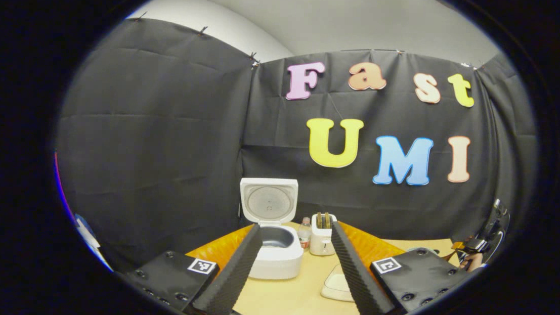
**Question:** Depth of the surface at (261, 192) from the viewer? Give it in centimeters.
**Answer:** It's 73.2 cm away.

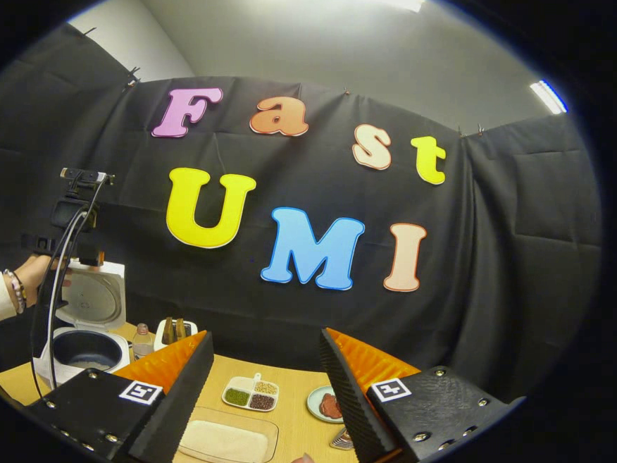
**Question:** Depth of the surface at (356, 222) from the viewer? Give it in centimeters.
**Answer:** It's 82.4 cm away.

